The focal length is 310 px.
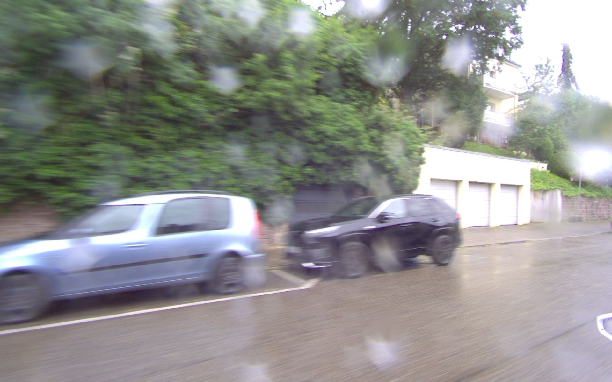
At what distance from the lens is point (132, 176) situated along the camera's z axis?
313 inches

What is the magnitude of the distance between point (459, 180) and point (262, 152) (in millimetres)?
10866

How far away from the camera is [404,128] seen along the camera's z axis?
12.5m

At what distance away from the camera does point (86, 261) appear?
4106 millimetres

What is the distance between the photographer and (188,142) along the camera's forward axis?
868 centimetres

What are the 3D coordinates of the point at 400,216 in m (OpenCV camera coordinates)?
(2.12, 0.52, 7.24)

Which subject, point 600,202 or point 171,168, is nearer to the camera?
point 171,168

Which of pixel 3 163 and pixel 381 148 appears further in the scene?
pixel 381 148

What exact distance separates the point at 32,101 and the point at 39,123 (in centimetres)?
47

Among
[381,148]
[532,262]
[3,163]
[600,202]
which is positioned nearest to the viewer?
[3,163]

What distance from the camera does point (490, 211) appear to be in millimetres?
17281

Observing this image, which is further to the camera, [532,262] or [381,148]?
[381,148]

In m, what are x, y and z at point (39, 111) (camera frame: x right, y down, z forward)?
(-5.68, -1.66, 6.62)

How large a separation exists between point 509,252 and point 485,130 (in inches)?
1110

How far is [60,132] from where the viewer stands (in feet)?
23.5

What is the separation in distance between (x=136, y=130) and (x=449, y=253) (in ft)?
27.4

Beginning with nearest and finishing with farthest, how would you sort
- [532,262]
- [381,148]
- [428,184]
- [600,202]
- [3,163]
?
[3,163]
[532,262]
[381,148]
[428,184]
[600,202]

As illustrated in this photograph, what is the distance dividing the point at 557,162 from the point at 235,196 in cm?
2756

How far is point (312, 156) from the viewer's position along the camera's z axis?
10.2 m

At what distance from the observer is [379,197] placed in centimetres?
1213

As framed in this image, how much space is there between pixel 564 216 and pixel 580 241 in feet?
39.2

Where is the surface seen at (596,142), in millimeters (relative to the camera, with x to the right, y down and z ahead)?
(25986, -4383, 28284)

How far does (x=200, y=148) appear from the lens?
894cm
